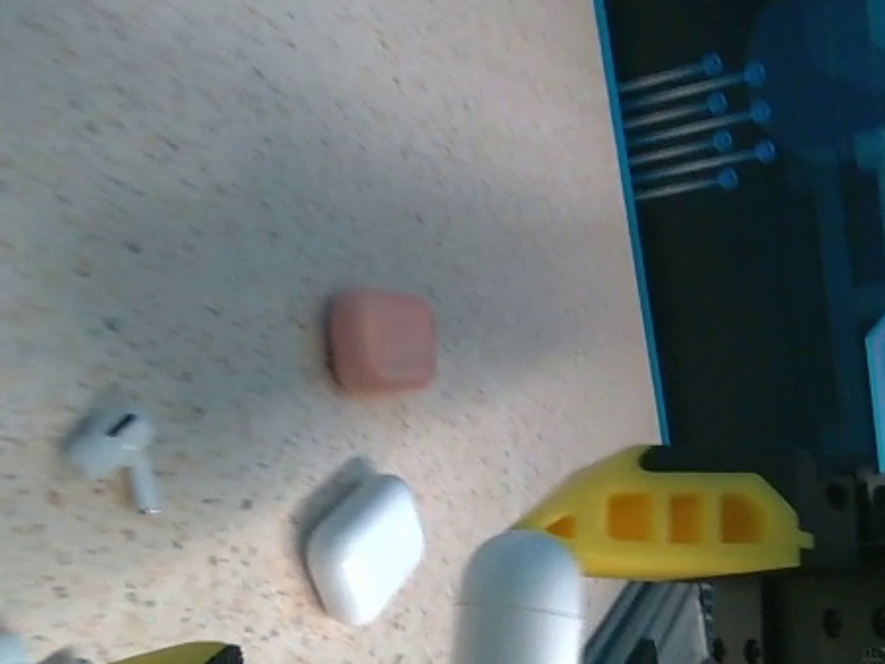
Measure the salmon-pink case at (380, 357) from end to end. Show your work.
Physical span ≈ 4.3 cm
Edges: (380, 290), (380, 395)
Span in the image = 395 - 290 = 105 px
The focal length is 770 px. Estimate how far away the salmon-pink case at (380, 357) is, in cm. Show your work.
Depth = focal length * physical span / span in the image = 770 * 4.3 / 105 = 31.5 cm
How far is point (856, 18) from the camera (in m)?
0.69
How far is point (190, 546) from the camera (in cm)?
23.9
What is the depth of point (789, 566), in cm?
16.3
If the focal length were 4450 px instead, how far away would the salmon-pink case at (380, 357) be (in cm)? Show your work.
Depth = focal length * physical span / span in the image = 4450 * 4.3 / 105 = 182.2 cm
